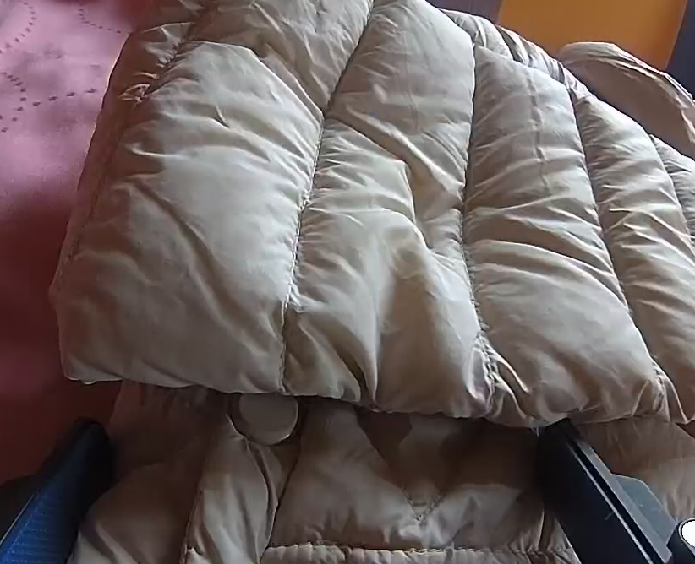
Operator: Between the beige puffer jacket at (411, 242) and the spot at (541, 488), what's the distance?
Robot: 0.061 m
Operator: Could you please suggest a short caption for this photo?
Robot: Gripper reaching for a puffer jacket
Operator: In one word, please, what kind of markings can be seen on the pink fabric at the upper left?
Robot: Dots
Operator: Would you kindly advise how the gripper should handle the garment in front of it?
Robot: Grip a fold of the fabric gently and lift slowly so that it doesn't snag or tear.
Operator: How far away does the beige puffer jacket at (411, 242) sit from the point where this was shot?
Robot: 0.105 m
